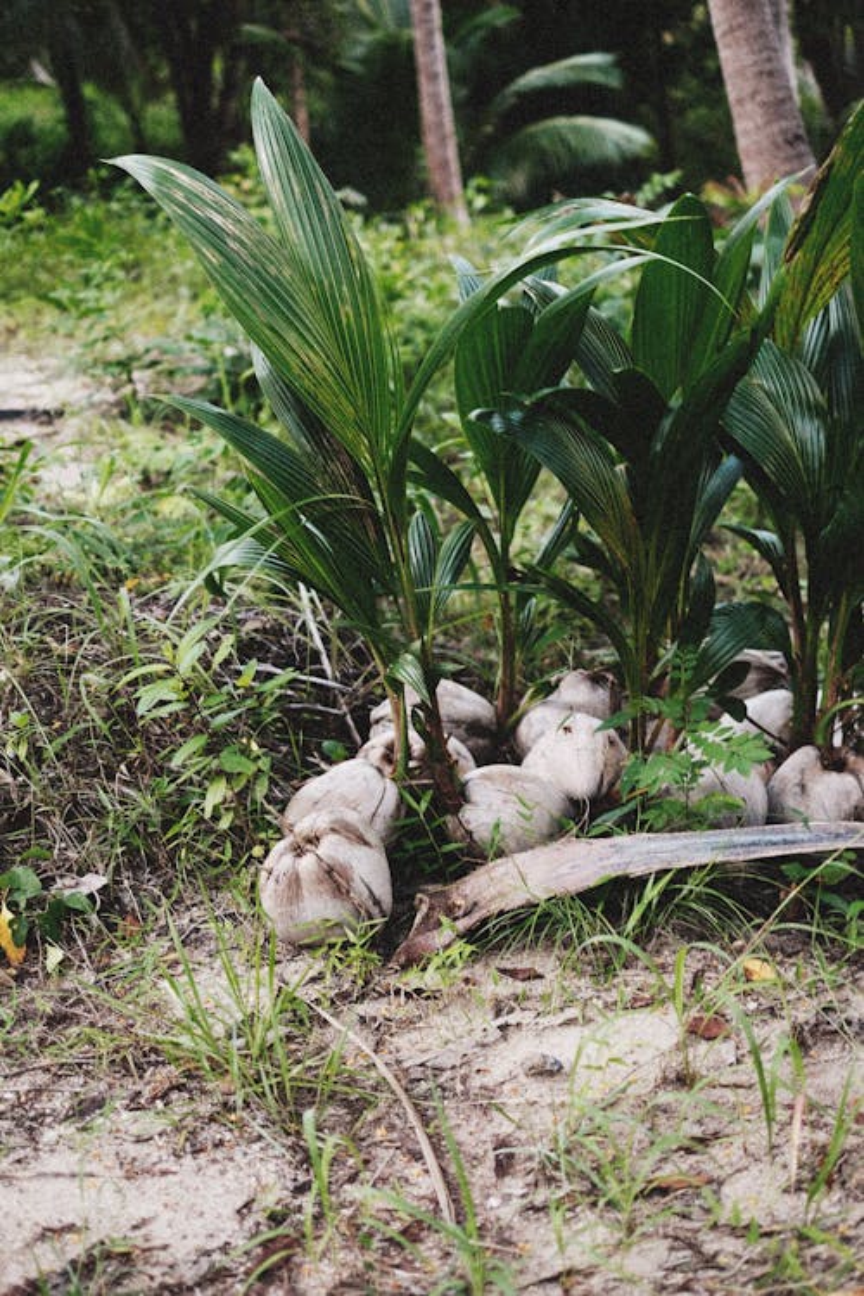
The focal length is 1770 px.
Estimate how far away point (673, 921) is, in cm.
263.7
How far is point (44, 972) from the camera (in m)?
2.670
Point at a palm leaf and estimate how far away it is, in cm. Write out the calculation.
Pixel: (292, 289)
Edges: (158, 158), (386, 444)
Size in the image = sqrt((386 - 158)^2 + (444 - 158)^2) = 366 px
True size: about 52.1 cm
Depth = focal length * true size / size in the image = 1770 * 52.1 / 366 = 252.0 cm
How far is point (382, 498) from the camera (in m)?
2.621
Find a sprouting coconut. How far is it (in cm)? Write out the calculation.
Pixel: (325, 878)
Edges: (277, 935), (374, 830)
Size in the image = sqrt((374 - 277)^2 + (935 - 830)^2) = 143 px
True size: about 21.1 cm
Depth = focal length * true size / size in the image = 1770 * 21.1 / 143 = 261.2 cm
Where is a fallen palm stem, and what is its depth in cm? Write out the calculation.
Pixel: (408, 1111)
Edges: (310, 999), (455, 1222)
Size in the image = sqrt((455 - 310)^2 + (1222 - 999)^2) = 266 px
True size: about 33.0 cm
Depth = focal length * true size / size in the image = 1770 * 33.0 / 266 = 219.6 cm
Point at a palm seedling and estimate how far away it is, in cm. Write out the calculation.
Pixel: (322, 410)
Edges: (254, 88), (446, 794)
Size in the image = sqrt((446 - 254)^2 + (794 - 88)^2) = 732 px
True size: about 106.6 cm
Depth = focal length * true size / size in the image = 1770 * 106.6 / 732 = 257.8 cm
